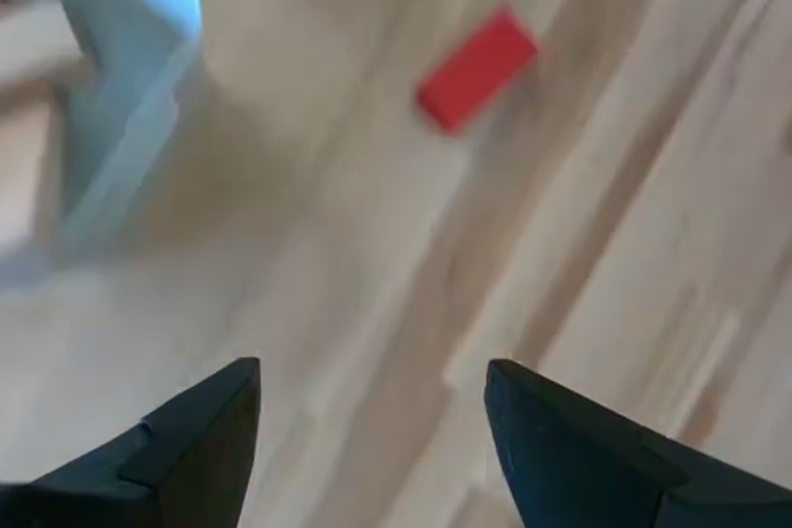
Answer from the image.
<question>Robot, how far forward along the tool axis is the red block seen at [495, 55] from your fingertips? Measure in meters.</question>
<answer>Estimated 0.193 meters.</answer>
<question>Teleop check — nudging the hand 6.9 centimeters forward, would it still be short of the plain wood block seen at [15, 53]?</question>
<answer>Yes</answer>
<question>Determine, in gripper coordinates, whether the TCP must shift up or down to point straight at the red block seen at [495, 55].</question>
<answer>The gripper should go up.</answer>
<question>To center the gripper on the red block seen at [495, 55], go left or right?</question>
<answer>Hmm, right.</answer>
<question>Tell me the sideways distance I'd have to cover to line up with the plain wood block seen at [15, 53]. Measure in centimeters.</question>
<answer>Maybe 15.6 centimeters to the left.</answer>
